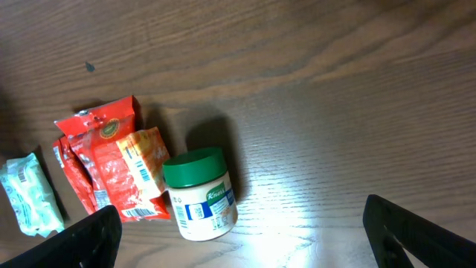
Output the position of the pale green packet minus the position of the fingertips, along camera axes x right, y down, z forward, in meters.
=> (-0.321, 0.039, 0.268)
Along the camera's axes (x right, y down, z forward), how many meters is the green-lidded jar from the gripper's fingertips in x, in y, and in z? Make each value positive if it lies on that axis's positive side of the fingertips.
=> (-0.038, 0.001, 0.137)
